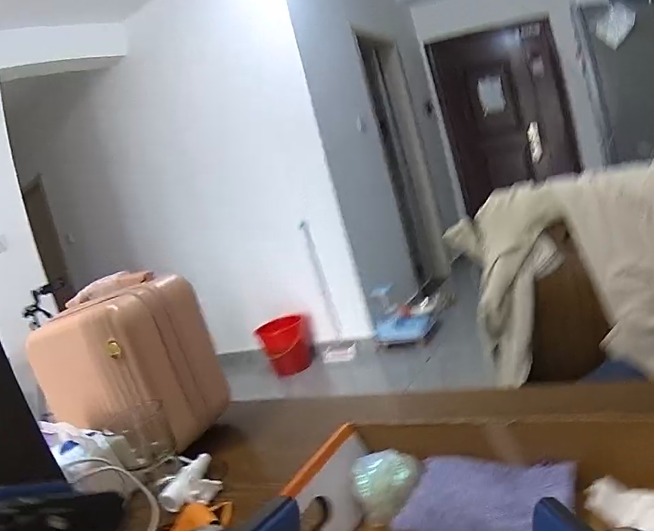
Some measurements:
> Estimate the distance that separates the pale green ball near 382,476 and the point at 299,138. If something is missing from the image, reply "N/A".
260.9 cm
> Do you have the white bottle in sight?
Yep
